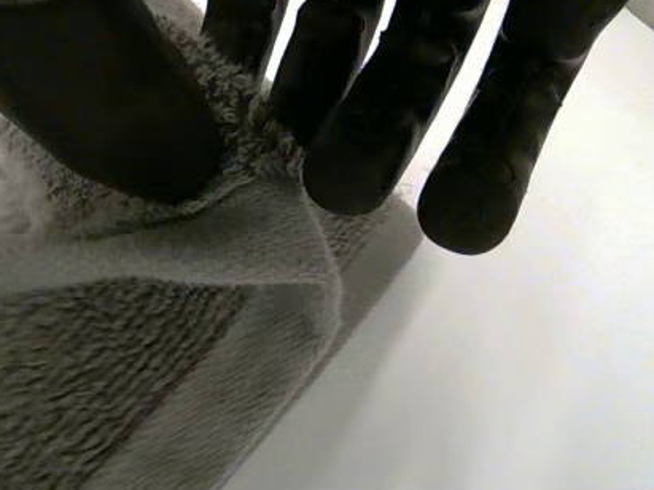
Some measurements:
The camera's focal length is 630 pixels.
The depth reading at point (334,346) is 178mm.
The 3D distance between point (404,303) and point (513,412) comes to 47mm.
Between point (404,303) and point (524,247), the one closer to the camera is point (404,303).
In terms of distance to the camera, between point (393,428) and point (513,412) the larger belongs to point (513,412).
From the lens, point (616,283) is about 268mm away.
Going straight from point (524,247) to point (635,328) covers 56mm.
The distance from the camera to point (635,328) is 257mm.
